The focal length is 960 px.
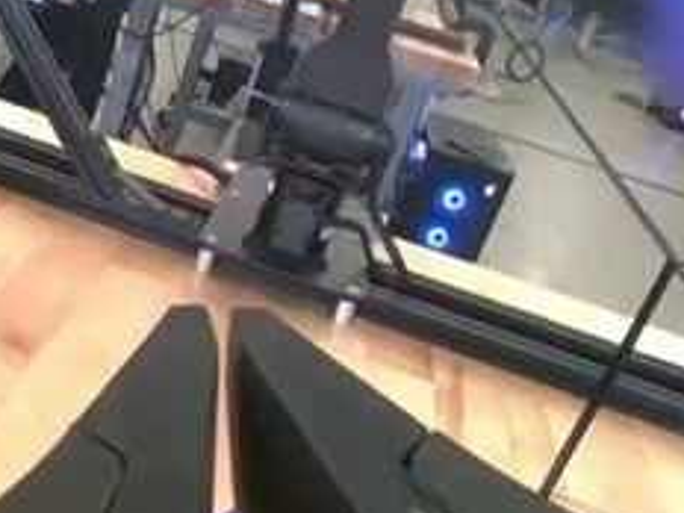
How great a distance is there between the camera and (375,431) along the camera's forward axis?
0.078m

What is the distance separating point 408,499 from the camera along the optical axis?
6.8 cm

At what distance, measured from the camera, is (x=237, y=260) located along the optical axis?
0.776 meters

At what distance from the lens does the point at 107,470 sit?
0.067 metres

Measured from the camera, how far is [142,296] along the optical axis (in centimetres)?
81.5

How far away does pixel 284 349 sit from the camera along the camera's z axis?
9.5 centimetres

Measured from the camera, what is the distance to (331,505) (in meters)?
0.072

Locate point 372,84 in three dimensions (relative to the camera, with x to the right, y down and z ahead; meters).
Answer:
(0.018, -0.118, 0.674)

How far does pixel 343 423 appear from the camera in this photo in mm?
80

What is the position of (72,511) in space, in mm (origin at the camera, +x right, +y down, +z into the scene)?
(-17, 17, 60)

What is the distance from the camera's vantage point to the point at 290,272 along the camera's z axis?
77.3cm
